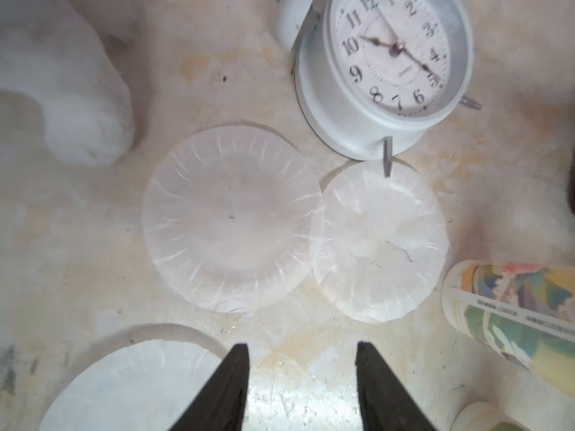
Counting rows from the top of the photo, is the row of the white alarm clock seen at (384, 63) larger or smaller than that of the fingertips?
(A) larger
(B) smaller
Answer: B
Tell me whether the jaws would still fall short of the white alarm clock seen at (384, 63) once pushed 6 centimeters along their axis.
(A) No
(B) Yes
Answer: B
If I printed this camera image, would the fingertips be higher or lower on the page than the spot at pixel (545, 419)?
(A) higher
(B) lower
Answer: A
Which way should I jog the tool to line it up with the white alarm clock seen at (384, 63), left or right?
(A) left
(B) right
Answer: B
